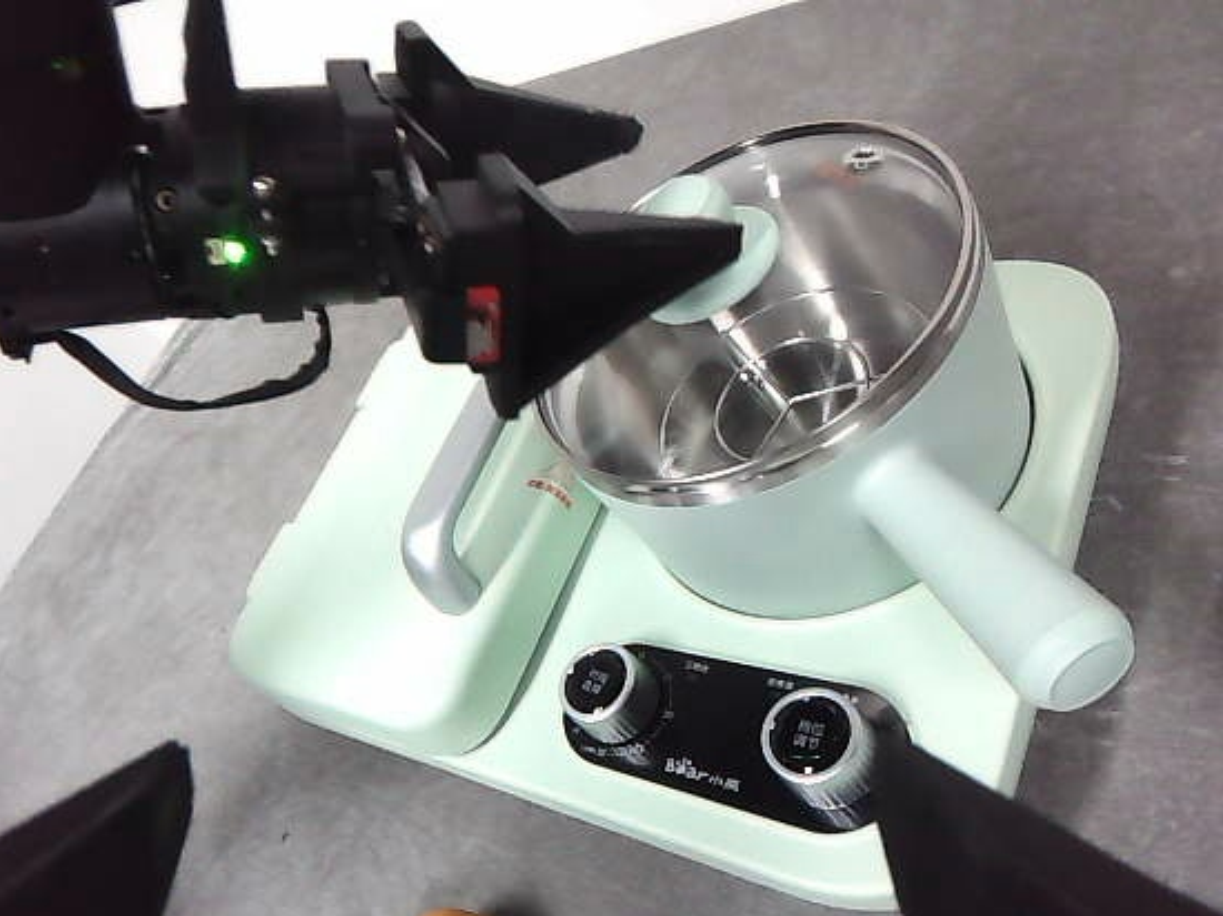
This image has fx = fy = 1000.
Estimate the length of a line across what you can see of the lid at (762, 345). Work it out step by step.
Real size ≈ 14.0 cm
Opposite edges: (662, 504), (899, 130)
Size in pixels = √((899 − 662)² + (504 − 130)²) = 443 px
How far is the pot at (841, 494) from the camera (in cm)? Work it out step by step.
Real size ≈ 13.8 cm
Opposite edges: (633, 525), (1025, 382)
Size in pixels = √((1025 − 633)² + (525 − 382)²) = 417 px
Depth = focal length × real size / size in pixels = 1000 × 13.8 / 417 = 33.1 cm
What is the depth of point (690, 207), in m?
0.30
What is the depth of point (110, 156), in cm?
25.4
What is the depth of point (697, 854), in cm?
34.3
